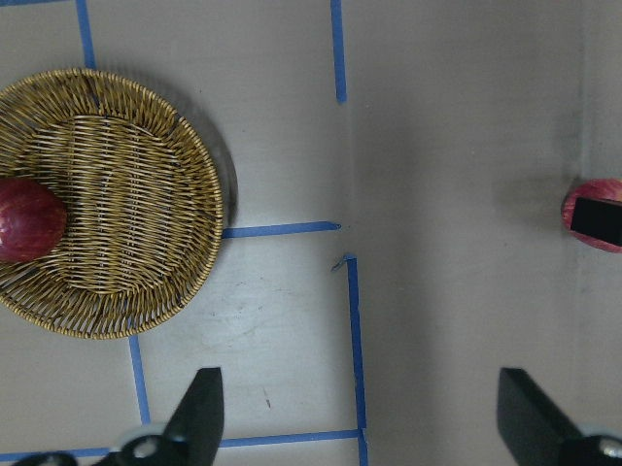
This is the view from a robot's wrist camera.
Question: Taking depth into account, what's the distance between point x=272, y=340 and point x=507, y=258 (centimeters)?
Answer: about 26.3 cm

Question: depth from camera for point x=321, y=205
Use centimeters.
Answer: about 46.2 cm

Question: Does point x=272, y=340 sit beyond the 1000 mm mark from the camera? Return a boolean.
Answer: false

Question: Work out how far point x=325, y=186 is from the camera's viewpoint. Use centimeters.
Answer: about 45.9 cm

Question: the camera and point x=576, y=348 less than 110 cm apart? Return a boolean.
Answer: true

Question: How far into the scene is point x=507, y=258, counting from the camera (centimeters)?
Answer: about 47.4 cm

